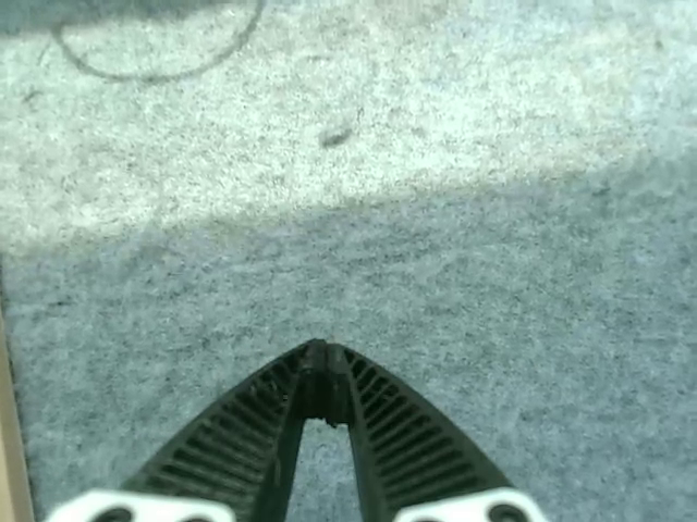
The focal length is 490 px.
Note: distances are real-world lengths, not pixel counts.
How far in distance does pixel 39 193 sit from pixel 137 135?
0.136 ft

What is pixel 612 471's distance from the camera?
0.523ft

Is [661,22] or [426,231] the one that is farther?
[661,22]

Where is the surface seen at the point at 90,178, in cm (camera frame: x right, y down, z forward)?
(-10.2, -3.1, 18.6)

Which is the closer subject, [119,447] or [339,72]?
[119,447]

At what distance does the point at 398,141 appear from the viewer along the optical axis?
0.191 meters

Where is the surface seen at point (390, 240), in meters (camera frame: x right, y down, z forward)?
(0.011, -0.007, 0.180)

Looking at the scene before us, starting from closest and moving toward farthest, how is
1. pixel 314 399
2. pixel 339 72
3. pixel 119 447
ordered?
pixel 314 399, pixel 119 447, pixel 339 72

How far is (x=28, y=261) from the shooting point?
0.177 metres

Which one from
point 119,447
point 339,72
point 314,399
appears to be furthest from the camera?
point 339,72

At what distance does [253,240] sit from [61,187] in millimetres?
76

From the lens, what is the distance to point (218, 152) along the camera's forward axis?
7.45 inches

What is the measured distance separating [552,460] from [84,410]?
0.506ft

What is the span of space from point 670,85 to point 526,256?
97mm

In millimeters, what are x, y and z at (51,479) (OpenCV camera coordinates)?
(-99, 70, 157)

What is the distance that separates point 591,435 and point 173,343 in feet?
0.470

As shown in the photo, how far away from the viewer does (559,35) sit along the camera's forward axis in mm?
206

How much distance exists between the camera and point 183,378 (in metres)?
0.166

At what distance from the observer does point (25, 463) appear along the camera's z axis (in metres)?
0.158

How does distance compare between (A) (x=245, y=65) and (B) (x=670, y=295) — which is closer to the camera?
(B) (x=670, y=295)

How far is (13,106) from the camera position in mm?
195

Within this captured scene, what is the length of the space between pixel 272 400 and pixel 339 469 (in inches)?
2.75

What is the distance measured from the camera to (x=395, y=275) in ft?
0.578
